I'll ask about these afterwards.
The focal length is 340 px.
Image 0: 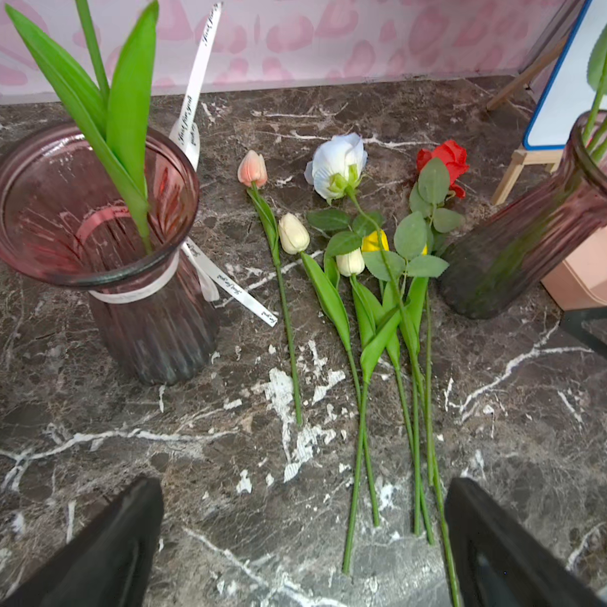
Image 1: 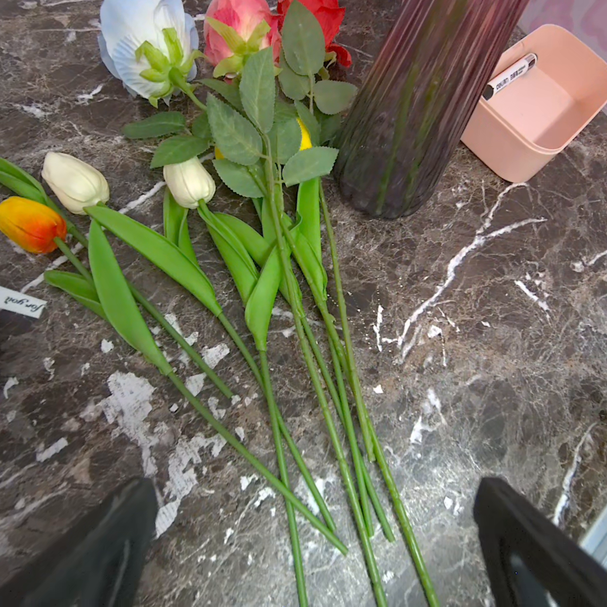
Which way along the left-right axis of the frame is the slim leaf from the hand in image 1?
left
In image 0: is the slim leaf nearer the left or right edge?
left
